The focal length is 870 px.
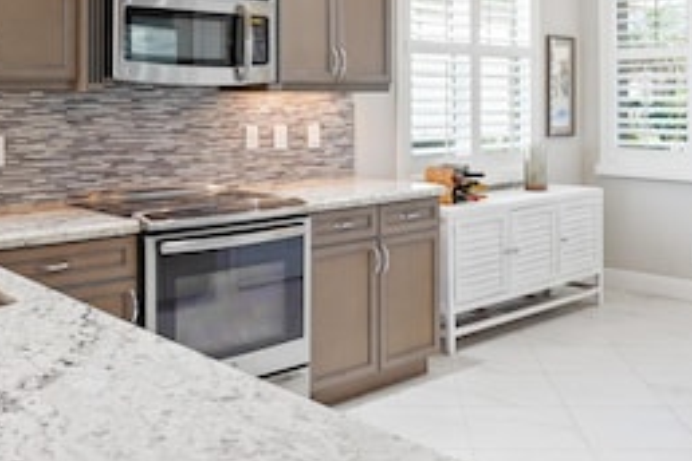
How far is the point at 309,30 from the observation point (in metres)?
4.00

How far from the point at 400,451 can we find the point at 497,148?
4657mm

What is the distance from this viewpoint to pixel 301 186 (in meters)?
4.21

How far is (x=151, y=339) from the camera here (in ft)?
4.81

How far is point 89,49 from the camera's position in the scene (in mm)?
3200

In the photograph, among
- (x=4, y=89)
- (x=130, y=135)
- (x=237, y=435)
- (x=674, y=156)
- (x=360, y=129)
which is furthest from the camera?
(x=674, y=156)

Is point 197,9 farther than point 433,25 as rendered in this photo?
No

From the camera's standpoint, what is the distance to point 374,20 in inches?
169

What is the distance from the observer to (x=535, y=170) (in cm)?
545

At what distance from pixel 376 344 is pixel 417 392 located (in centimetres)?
31

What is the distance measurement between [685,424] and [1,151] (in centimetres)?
299

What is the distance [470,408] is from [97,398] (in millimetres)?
2886

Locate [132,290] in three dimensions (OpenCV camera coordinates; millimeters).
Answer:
(-740, 203, 3032)

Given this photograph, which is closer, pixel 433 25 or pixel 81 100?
pixel 81 100

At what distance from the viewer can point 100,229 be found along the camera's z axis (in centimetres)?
293

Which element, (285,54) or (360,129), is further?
(360,129)

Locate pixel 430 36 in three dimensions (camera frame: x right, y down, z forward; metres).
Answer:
(0.50, -1.14, 4.99)

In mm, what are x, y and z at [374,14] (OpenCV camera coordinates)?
(143, -1091, 4281)

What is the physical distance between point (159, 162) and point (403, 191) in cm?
112

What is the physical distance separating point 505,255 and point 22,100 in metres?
2.66

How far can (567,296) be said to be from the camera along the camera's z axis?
18.2 ft

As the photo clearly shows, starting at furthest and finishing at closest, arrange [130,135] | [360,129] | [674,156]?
[674,156] > [360,129] > [130,135]

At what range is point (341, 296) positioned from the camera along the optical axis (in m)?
3.79
